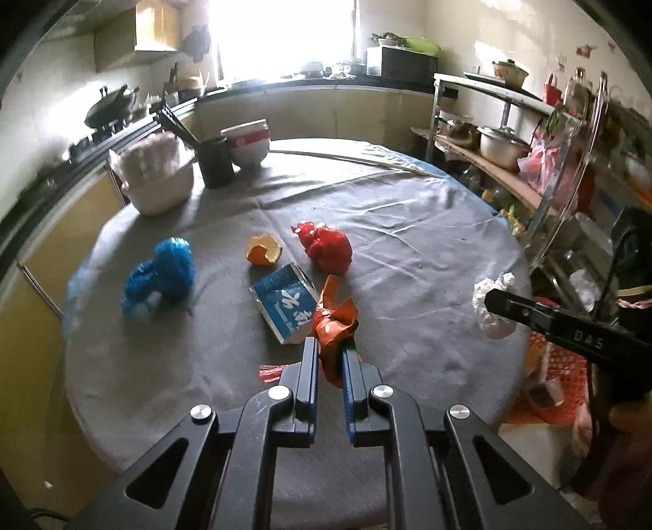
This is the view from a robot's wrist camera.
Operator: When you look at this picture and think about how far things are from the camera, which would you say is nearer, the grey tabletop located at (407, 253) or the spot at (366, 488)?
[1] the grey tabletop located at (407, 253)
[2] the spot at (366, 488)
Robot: 2
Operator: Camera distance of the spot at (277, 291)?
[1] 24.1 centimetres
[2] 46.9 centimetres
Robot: 1
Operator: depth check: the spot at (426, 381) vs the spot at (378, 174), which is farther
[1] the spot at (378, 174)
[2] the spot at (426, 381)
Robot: 1
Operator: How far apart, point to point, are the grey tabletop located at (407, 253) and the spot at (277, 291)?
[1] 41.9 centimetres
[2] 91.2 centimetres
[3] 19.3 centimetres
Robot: 3
